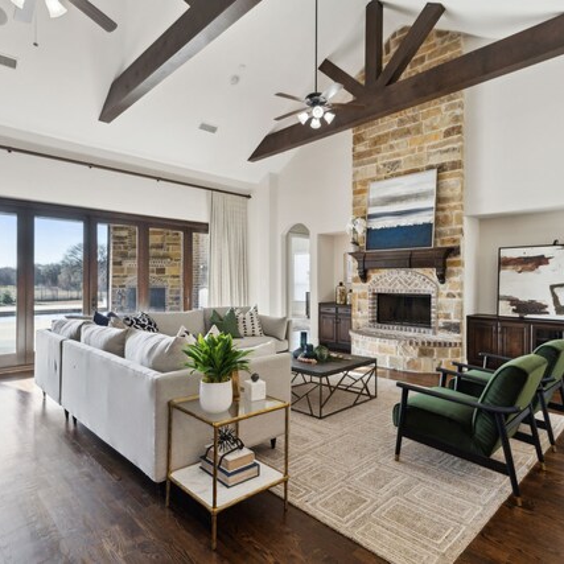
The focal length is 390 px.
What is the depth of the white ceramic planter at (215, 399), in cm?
209.8
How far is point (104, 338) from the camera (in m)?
3.102
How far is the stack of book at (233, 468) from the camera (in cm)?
215.0
